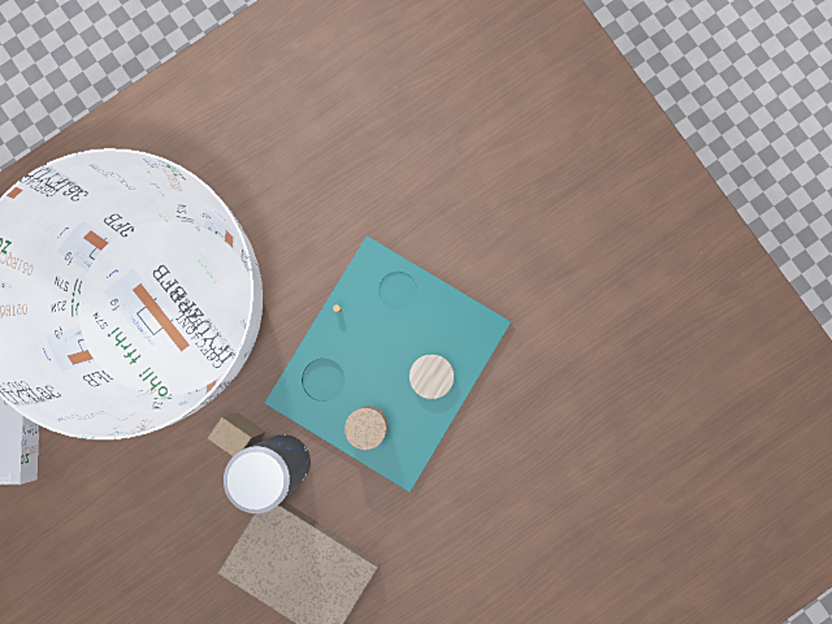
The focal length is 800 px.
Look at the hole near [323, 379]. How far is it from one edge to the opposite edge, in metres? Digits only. 0.041
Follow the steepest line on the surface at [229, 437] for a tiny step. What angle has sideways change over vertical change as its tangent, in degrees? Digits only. 90
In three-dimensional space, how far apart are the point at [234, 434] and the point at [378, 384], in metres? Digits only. 0.144
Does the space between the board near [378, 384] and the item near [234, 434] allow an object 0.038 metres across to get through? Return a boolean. false
